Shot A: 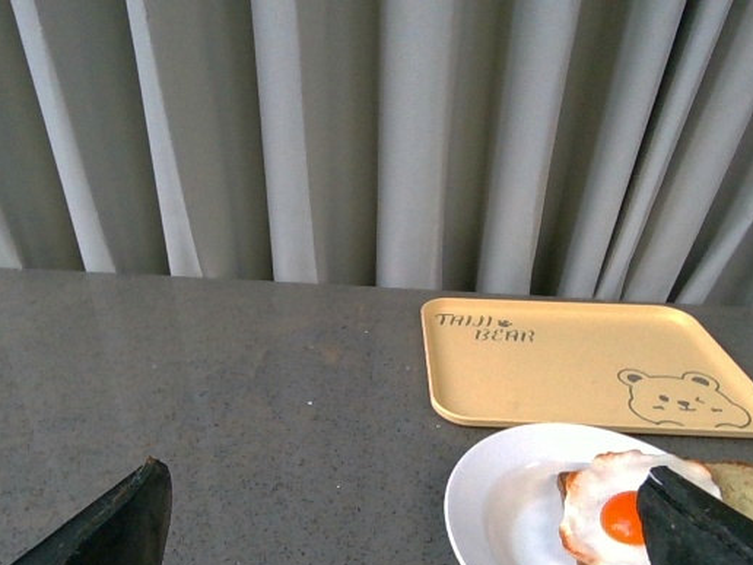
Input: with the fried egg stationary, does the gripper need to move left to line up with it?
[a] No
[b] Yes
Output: [a]
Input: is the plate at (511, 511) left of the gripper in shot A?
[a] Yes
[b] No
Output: [b]
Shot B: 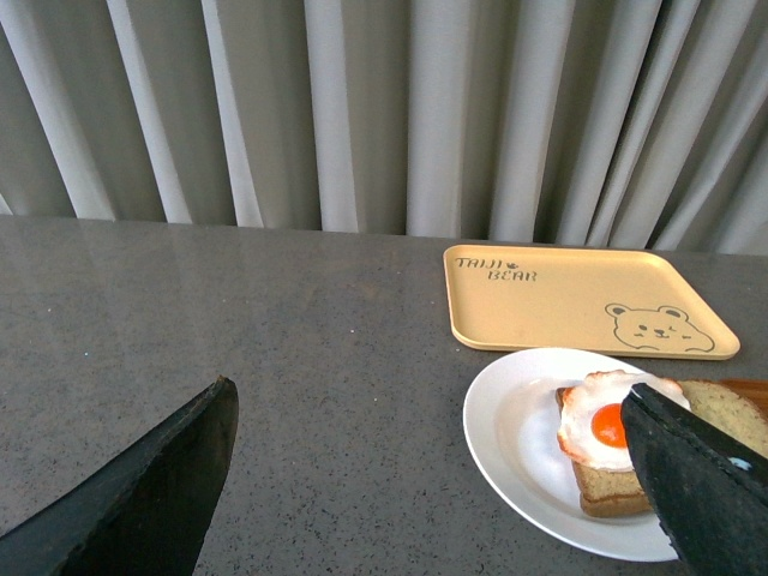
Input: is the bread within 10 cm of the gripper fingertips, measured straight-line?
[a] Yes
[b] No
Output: [b]
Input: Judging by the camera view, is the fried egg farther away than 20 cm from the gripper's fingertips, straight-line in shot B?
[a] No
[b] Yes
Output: [b]
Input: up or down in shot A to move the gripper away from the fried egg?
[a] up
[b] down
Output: [a]
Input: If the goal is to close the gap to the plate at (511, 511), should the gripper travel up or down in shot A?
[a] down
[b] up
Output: [a]
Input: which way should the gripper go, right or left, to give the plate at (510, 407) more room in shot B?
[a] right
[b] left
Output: [b]
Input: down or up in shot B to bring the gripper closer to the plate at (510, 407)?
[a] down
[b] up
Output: [a]
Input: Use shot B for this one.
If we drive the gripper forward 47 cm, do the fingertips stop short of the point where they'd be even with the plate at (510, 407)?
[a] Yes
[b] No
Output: [b]
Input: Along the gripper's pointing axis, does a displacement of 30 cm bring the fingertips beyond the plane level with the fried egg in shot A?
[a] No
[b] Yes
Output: [b]
